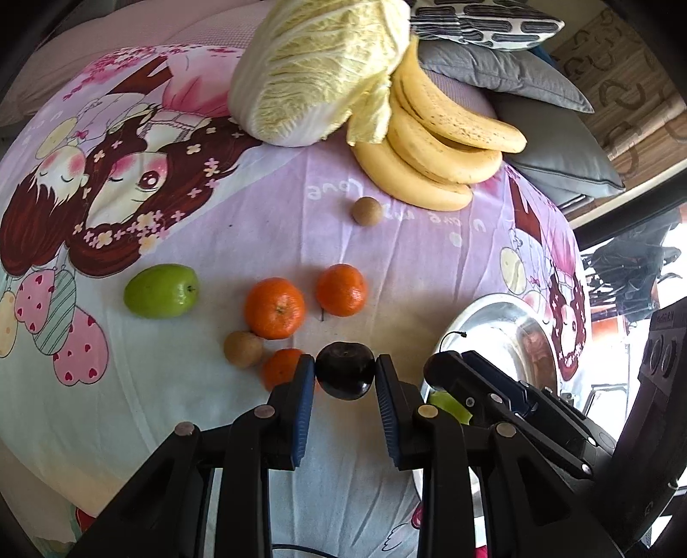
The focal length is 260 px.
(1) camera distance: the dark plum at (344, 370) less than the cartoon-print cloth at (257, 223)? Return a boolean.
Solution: true
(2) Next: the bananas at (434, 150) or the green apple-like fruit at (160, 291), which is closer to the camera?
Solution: green apple-like fruit
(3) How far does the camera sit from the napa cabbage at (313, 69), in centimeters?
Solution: 11.6
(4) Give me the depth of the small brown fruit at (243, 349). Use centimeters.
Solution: 15.0
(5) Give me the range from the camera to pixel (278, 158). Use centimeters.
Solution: 20.9
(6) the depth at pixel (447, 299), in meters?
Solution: 0.230
